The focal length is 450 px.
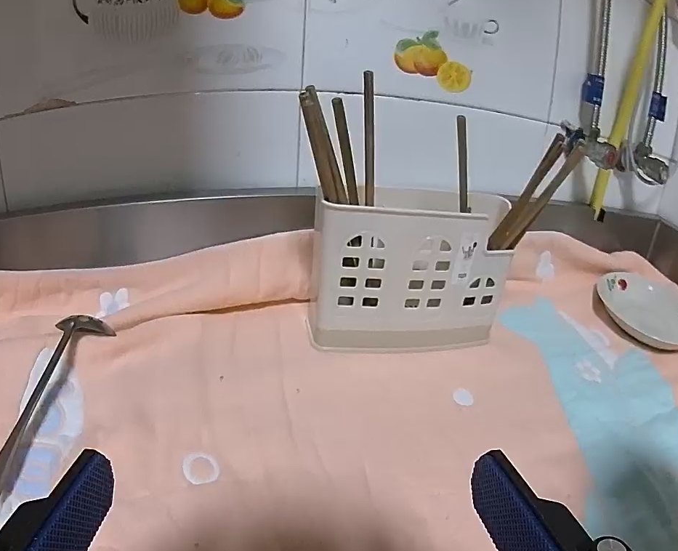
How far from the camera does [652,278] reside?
59.0 cm

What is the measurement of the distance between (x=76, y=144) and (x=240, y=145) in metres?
0.17

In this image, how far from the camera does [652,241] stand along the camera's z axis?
0.66 meters

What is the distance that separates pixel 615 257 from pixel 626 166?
0.14 m

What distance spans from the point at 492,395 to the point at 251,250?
0.906 ft

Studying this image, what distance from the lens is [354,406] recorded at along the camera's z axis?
35.2 centimetres

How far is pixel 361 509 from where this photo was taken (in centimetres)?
26.3

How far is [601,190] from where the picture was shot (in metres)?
0.59

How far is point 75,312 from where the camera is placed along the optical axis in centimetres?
41.5

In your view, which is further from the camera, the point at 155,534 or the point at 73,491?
the point at 155,534

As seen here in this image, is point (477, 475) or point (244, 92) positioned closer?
point (477, 475)

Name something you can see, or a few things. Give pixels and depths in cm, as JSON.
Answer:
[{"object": "long steel ladle", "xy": [33, 403], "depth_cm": 27.7}, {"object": "peach towel", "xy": [288, 410], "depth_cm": 33.8}, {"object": "cream holder", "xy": [408, 272], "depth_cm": 39.1}]

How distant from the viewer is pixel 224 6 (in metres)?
0.38

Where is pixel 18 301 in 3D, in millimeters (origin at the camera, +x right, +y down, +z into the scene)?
(-343, 19, 393)

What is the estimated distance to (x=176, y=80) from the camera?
0.40 meters

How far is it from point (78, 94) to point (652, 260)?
0.89 meters

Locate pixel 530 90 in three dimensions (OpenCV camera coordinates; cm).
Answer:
(24.8, -24.1, 50.4)

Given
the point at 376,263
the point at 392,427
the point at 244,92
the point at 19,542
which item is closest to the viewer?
the point at 19,542
